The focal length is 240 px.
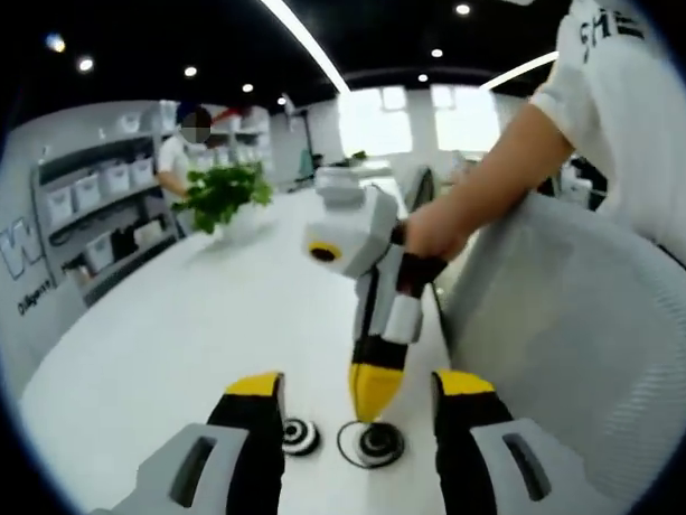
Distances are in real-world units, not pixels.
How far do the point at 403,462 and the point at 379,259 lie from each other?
0.18 meters

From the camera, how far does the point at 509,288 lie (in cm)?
20.2

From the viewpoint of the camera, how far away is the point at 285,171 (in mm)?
4751

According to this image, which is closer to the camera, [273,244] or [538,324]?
[538,324]

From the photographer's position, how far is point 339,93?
4.29 meters

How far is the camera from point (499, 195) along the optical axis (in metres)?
0.20

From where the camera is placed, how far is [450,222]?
0.658 feet

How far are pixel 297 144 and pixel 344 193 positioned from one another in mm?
5019

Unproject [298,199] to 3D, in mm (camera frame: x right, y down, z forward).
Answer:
(-284, -365, 1459)

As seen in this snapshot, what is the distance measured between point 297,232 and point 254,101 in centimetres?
462.3

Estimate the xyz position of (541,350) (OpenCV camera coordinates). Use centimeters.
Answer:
(16.5, 7.8, 13.6)

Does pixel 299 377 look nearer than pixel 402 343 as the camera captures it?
No

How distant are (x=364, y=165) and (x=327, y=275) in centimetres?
367.0

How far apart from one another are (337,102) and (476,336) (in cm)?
541.9

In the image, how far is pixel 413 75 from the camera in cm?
379.7

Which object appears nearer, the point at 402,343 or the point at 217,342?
the point at 402,343

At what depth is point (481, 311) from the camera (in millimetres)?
236

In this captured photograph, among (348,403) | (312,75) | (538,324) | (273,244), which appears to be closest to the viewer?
(538,324)

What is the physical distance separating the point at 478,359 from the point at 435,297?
0.15m

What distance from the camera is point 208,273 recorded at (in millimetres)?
591

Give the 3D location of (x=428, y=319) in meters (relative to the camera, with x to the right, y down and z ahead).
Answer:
(0.117, 0.086, 0.306)

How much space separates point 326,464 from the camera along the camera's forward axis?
150mm

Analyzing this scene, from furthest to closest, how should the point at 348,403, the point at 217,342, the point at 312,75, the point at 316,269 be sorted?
the point at 312,75, the point at 316,269, the point at 217,342, the point at 348,403
